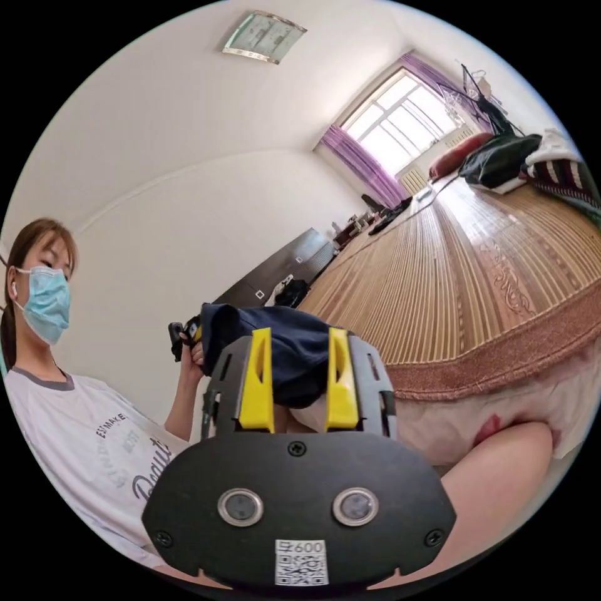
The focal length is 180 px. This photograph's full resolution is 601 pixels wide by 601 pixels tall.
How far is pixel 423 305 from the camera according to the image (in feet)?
1.34

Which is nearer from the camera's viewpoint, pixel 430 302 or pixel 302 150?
pixel 430 302

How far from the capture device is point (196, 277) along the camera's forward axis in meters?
2.03

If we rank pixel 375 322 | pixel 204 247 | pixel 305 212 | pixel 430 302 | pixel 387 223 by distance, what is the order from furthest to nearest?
pixel 305 212 > pixel 204 247 > pixel 387 223 > pixel 375 322 > pixel 430 302

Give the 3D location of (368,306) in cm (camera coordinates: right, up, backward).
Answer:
(26.1, 0.8, -67.0)

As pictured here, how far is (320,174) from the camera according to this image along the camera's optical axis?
392.5 cm

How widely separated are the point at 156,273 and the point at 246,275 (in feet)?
4.01

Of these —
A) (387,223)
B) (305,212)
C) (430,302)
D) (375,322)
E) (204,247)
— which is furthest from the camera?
(305,212)

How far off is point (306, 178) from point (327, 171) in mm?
1112

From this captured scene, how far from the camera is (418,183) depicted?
3341mm

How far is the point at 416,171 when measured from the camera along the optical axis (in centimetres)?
318.7

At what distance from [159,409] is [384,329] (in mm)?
2389

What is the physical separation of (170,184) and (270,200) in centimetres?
182.7

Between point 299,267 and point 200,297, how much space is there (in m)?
1.49

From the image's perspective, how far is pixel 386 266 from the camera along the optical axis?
82.9 cm

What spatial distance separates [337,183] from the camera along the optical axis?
415.7cm

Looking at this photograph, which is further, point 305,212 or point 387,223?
point 305,212

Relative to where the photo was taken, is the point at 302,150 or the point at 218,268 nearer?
the point at 218,268

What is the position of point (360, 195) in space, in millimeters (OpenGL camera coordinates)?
(1733, 3345, -4502)

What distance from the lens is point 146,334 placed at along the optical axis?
1589 millimetres

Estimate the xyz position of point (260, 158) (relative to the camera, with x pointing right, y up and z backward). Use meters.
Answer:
(-0.934, 3.396, -3.106)

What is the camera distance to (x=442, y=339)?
0.29 meters

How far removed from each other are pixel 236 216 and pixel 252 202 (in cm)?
46.0
